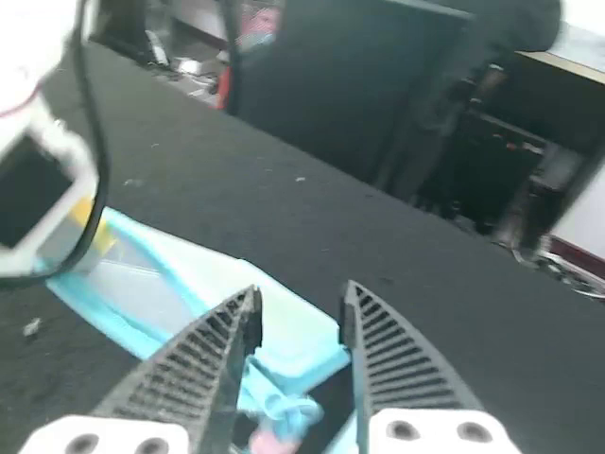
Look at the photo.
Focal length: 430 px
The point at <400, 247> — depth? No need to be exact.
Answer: The camera is 42 centimeters from the point at <400, 247>.
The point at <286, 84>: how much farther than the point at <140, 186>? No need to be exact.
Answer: 32 centimeters.
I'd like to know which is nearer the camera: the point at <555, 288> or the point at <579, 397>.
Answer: It looks like the point at <579, 397> is nearer.
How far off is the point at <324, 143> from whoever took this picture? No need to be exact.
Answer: Approximately 78 centimeters.
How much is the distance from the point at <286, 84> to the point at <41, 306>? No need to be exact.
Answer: Approximately 55 centimeters.
